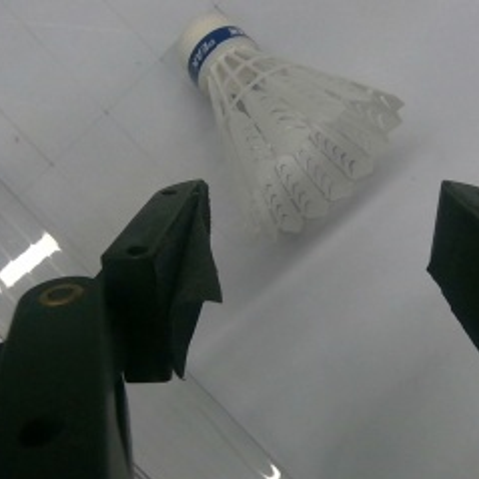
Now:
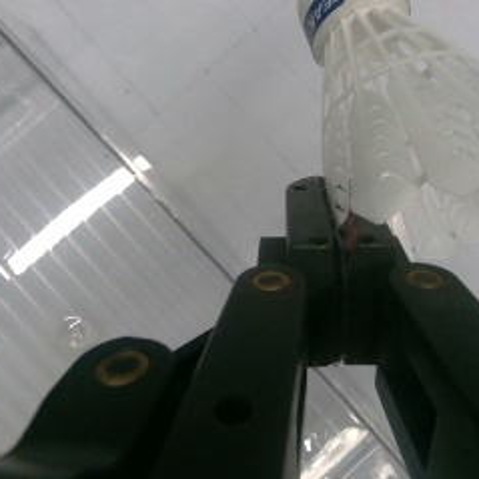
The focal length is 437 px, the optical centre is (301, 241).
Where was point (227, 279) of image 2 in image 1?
hidden
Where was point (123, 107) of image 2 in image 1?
[11, 157]
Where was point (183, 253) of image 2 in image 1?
hidden
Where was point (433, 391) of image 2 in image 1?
on the gripper
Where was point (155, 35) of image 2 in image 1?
[45, 71]
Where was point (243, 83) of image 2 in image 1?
[150, 124]
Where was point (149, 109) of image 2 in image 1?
[41, 158]
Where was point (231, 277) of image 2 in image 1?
hidden
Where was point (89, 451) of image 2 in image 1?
on the gripper
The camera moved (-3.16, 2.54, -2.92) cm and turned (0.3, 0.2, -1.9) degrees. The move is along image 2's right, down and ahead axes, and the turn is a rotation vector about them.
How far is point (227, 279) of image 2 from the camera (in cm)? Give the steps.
Match in image 1: hidden, so can't triangulate
Estimated depth ≈ 19.7 cm
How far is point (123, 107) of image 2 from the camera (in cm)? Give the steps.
Match in image 1: (11, 157)
Lens distortion: small
With the camera's turn undone = (11, 157) rotated by (-0.3, -0.2, 1.9) degrees = (12, 150)
Parallax in x = 12 − 123 = -111 px
Pixels from centre = 12 − 301 = -289 px
Depth = (focal length × move right − pixels from centre × move ahead) ÷ parallax = (437 × (-3.16) − (-289) × (-2.92)) ÷ (-111) = (-1380.92 − 843.88) ÷ (-111) = -2224.8 ÷ (-111) = 20.0 cm
